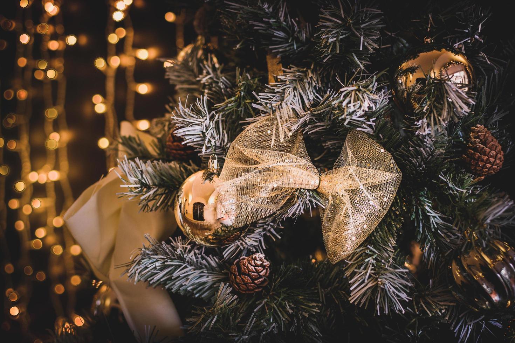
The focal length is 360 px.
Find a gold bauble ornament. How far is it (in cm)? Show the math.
Pixel: (204, 213)
Endpoints: (184, 182), (226, 245)
Span in the image = sqrt((226 - 184)^2 + (245 - 182)^2) = 76 px
Real span ≈ 7.2 cm
Depth = focal length * real span / span in the image = 360 * 7.2 / 76 = 34.1 cm
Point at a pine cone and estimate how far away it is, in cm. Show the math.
Pixel: (483, 152)
Endpoints: (478, 125), (487, 174)
Span in the image = sqrt((487 - 478)^2 + (174 - 125)^2) = 50 px
Real span ≈ 4.6 cm
Depth = focal length * real span / span in the image = 360 * 4.6 / 50 = 33.1 cm
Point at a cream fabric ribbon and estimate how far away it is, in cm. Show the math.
Pixel: (118, 244)
Endpoints: (121, 123), (159, 336)
Span in the image = sqrt((159 - 121)^2 + (336 - 123)^2) = 216 px
Real span ≈ 25.6 cm
Depth = focal length * real span / span in the image = 360 * 25.6 / 216 = 42.7 cm
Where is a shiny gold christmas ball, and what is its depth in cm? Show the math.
Pixel: (430, 68)
Endpoints: (392, 86), (466, 58)
Span in the image = sqrt((466 - 392)^2 + (86 - 58)^2) = 79 px
Real span ≈ 6.8 cm
Depth = focal length * real span / span in the image = 360 * 6.8 / 79 = 31.0 cm
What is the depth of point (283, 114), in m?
0.328
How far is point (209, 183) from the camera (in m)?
0.339
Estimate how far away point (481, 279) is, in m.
0.278
